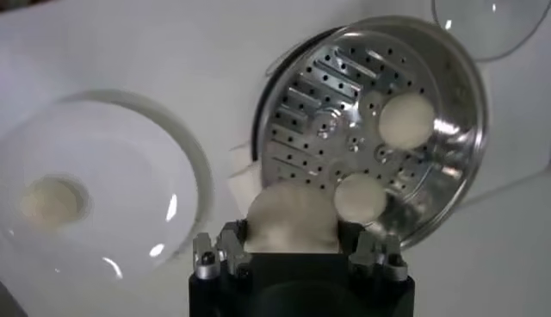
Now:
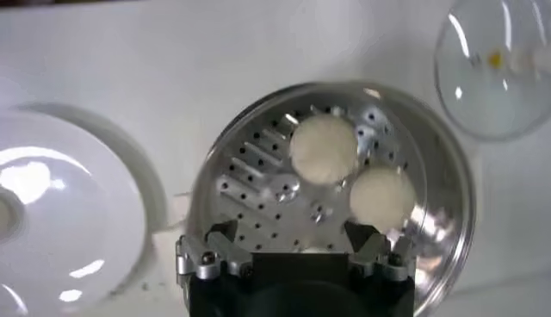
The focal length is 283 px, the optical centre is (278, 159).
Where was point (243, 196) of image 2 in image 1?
[290, 139]
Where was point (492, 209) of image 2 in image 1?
[492, 125]
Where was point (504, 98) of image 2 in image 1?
[496, 19]
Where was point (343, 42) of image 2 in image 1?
out of view
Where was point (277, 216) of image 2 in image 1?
[320, 152]
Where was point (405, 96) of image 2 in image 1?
[424, 24]
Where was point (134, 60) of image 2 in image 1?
[159, 37]
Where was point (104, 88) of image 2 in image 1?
[136, 68]
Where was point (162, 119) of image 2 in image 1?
[193, 89]
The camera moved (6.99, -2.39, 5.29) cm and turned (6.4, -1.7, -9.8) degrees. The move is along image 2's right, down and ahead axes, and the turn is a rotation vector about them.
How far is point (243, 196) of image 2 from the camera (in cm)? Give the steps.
Match in image 1: (290, 139)
Lens distortion: small
With the camera's turn undone = (290, 139) rotated by (-6.4, 1.7, 9.8) degrees = (299, 174)
Parallax in x = 299 - 243 = 56 px
Pixels from centre = 299 - 278 = 21 px
Depth = (focal length * move right - pixels from centre * move ahead) / parallax = (283 * 6.99 - 21 * 5.29) / 56 = (1978.17 - 111.09) / 56 = 1867.08 / 56 = 33.3 cm
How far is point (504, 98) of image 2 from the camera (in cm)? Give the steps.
Match in image 1: (496, 19)
Lens distortion: small
With the camera's turn undone = (496, 19) rotated by (-6.4, 1.7, 9.8) degrees = (518, 92)
Parallax in x = 518 - 504 = 14 px
Pixels from centre = 518 - 278 = 240 px
Depth = (focal length * move right - pixels from centre * move ahead) / parallax = (283 * 6.99 - 240 * 5.29) / 14 = (1978.17 - 1269.6) / 14 = 708.57 / 14 = 50.6 cm
